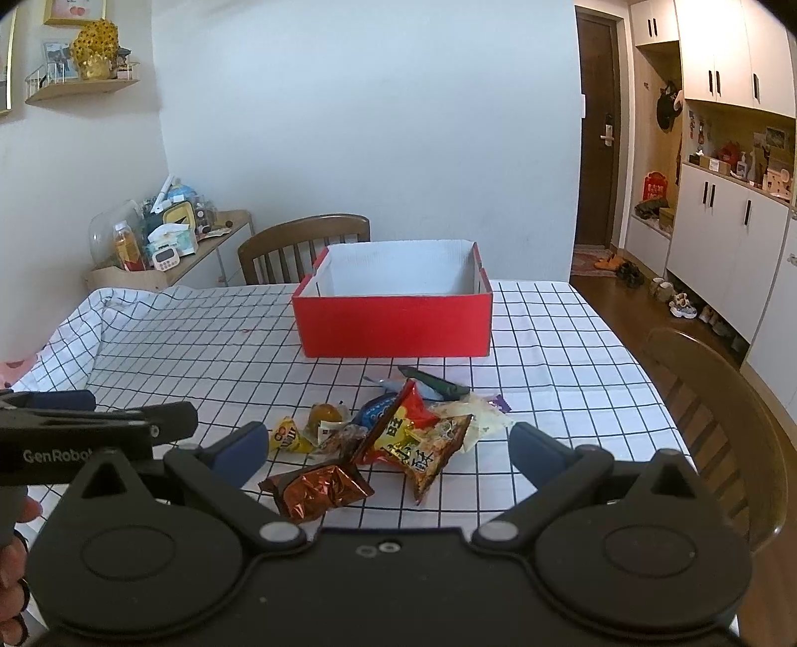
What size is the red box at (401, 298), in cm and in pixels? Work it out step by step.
True size ~ 27.5 cm
Edge pixels: (292, 299), (492, 298)
Apparent size = sqrt((492 - 292)**2 + (299 - 298)**2) = 200 px
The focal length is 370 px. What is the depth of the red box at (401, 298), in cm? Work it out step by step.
Depth = focal length * true size / apparent size = 370 * 27.5 / 200 = 50.9 cm
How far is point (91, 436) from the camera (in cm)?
9.9
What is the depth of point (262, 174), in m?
1.258
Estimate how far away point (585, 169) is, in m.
2.545
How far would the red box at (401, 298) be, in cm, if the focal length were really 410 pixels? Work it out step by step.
Depth = focal length * true size / apparent size = 410 * 27.5 / 200 = 56.4 cm
